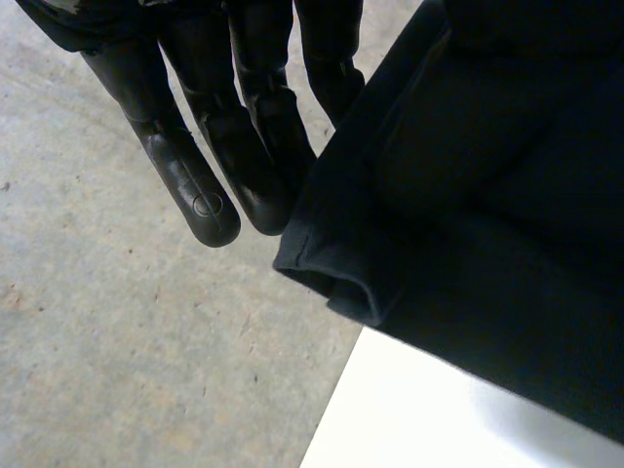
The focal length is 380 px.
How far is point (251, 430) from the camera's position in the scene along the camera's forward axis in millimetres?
481

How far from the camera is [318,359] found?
19.91 inches

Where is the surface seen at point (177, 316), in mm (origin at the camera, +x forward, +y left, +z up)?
(486, 172, -101)

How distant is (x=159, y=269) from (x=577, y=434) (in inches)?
17.86

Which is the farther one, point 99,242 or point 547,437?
point 99,242

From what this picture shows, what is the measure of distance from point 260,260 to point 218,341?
11.7 cm

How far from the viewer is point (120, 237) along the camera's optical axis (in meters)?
0.487

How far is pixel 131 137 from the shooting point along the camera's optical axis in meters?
0.506

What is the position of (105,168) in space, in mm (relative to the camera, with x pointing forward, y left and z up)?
(496, 270, 90)

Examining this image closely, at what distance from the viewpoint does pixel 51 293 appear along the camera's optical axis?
466mm

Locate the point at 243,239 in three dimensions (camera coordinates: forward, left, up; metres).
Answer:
(0.512, 0.093, -0.003)

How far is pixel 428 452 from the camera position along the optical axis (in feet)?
0.804

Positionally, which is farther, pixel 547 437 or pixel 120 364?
pixel 120 364

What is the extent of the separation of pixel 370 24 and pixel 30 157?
1.675ft

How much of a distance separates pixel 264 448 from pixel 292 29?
22.90 inches

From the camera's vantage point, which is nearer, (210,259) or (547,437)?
(547,437)

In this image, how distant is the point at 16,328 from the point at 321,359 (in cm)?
37.4

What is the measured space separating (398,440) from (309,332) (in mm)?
234

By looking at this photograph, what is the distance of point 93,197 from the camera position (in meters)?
0.488

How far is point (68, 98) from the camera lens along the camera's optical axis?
500 mm

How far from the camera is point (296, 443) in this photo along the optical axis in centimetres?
48.7
